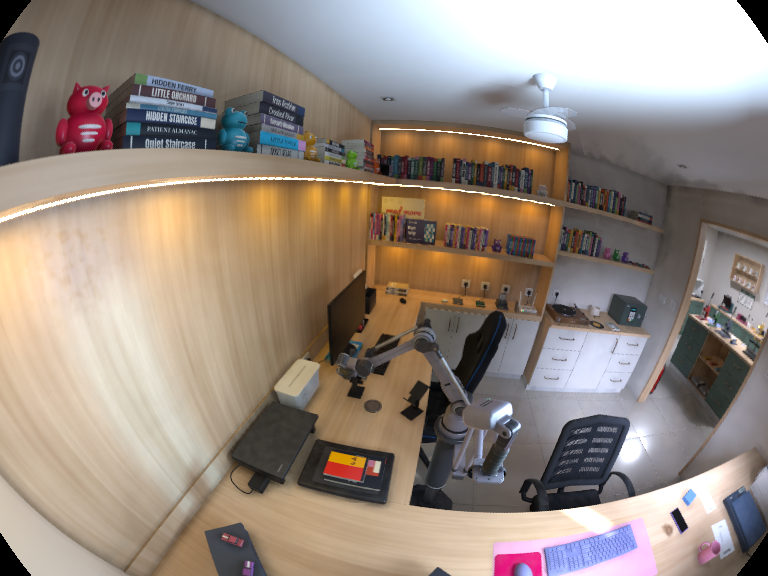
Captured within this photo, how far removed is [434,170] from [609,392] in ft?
10.073

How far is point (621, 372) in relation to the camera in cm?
209.3

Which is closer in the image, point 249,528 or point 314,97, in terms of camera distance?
point 249,528

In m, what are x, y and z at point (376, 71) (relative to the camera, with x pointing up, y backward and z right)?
(1.064, -1.055, -0.037)

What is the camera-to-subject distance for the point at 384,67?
3.297ft

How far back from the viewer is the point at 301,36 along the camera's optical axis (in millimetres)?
683

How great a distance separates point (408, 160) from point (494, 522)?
2446 millimetres

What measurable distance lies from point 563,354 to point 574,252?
979mm

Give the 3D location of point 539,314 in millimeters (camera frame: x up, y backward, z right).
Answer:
(-256, -2354, 1504)

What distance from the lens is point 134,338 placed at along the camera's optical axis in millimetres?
480

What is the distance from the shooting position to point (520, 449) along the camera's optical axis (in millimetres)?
1755

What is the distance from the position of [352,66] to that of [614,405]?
3660 millimetres

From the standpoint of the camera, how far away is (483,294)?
8.801 feet

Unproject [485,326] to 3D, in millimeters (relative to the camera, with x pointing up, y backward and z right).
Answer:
(-211, -1426, 557)

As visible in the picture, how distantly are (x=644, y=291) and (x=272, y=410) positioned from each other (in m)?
3.758

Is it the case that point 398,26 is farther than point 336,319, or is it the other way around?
point 336,319

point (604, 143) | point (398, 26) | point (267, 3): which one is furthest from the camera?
point (604, 143)

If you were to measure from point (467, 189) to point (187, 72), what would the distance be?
2.081 metres

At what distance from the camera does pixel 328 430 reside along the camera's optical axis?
1.105 metres

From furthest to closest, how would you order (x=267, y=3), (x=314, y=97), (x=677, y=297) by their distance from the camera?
(x=677, y=297) > (x=314, y=97) > (x=267, y=3)

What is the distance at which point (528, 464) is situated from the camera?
5.258 ft

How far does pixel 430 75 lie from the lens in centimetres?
106.1

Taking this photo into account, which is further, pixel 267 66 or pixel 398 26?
pixel 267 66
